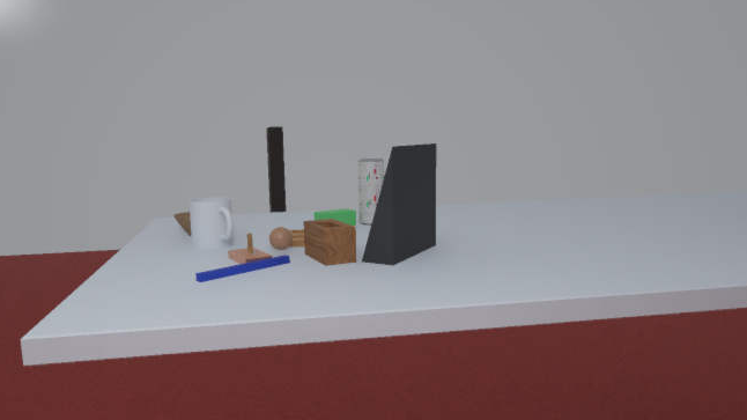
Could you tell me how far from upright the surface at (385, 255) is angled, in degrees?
0 deg
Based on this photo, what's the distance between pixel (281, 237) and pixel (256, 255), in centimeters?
8.1 centimeters
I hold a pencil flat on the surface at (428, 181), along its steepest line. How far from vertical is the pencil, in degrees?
0 deg
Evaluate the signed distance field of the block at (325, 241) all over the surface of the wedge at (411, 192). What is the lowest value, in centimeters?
0.7 centimeters
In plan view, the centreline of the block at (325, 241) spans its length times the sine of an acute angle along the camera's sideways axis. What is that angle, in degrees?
26 deg
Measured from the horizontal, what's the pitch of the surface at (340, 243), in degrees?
90 deg
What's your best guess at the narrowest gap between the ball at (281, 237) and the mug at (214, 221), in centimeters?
6.1 centimeters
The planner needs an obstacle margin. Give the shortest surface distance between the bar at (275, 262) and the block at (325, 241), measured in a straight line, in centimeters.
4.0 centimeters
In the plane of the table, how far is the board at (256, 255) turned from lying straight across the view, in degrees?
56 deg
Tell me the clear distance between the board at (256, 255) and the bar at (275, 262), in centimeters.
0.6 centimeters
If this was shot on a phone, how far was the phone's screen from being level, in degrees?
82 deg
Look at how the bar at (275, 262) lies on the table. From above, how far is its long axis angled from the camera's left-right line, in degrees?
47 deg
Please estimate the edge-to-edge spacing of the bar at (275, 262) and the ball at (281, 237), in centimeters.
7.1 centimeters
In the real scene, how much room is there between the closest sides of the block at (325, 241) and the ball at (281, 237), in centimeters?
3.6 centimeters
